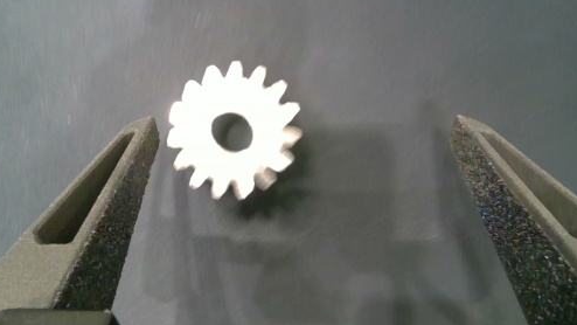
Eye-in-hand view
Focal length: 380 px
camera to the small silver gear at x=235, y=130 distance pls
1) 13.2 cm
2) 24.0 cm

1

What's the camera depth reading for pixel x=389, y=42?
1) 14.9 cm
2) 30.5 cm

1

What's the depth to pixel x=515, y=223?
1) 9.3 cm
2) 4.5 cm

1

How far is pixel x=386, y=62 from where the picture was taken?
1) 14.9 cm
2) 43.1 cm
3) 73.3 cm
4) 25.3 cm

1

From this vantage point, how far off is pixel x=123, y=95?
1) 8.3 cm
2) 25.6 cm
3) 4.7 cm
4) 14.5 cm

4

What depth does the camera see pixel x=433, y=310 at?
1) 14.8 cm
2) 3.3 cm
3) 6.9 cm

1

